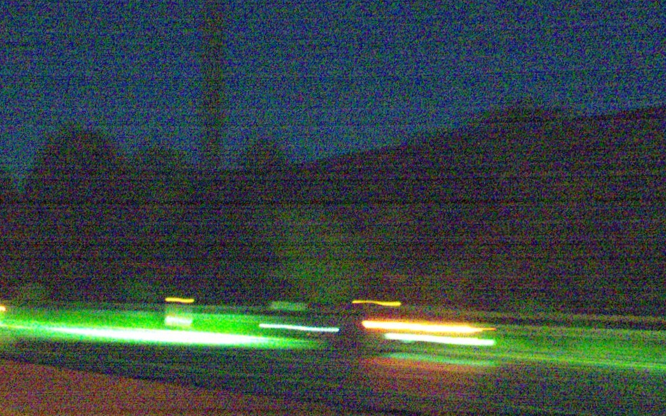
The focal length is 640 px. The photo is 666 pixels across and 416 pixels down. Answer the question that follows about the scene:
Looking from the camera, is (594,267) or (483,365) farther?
(594,267)

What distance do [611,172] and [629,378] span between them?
1496cm

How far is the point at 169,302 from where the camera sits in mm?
32543

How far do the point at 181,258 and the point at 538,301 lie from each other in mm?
19351

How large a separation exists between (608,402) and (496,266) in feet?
55.3

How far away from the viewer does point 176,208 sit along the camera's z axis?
40.0m

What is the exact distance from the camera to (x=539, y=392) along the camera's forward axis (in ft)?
33.3

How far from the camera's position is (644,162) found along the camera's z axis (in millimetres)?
25509

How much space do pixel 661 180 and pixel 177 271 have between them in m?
23.0

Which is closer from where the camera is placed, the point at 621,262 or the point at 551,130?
the point at 621,262

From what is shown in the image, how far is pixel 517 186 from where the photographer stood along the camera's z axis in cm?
2774

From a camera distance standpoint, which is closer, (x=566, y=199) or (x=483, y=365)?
(x=483, y=365)

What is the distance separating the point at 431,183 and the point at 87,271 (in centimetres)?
2256

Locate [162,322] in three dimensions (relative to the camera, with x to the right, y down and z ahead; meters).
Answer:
(-8.42, 5.47, 30.30)

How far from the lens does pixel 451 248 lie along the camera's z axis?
27.3 meters

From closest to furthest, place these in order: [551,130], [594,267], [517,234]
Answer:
[594,267], [517,234], [551,130]

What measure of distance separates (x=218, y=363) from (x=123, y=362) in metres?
1.98

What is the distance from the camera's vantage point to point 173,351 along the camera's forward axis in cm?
1568

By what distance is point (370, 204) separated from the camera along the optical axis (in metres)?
33.8

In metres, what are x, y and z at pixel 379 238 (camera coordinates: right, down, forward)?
(1.96, 1.34, 29.08)

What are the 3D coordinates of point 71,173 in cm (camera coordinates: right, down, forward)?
(-2073, -282, 4849)

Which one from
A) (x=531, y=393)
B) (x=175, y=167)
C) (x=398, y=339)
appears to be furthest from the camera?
(x=175, y=167)

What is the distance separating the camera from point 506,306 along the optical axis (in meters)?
23.6
